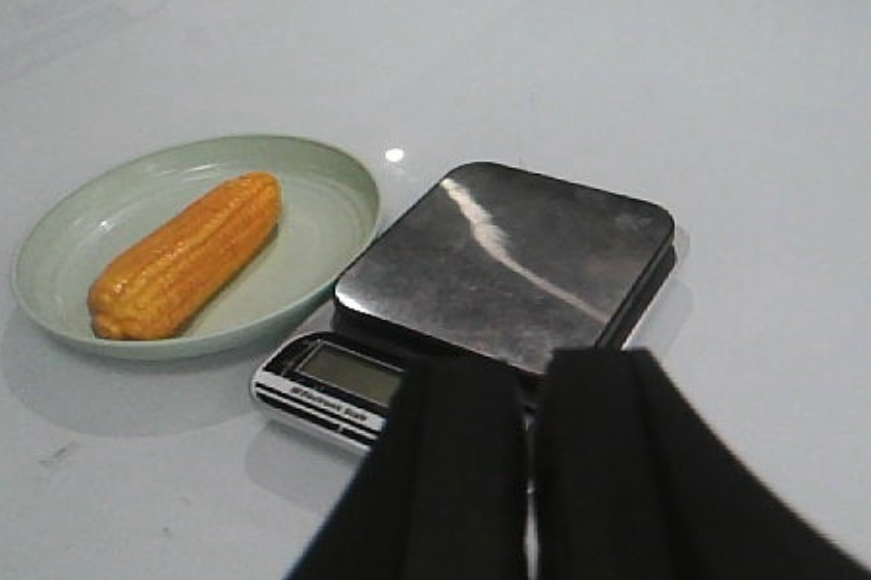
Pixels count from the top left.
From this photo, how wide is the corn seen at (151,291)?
Roughly 44mm.
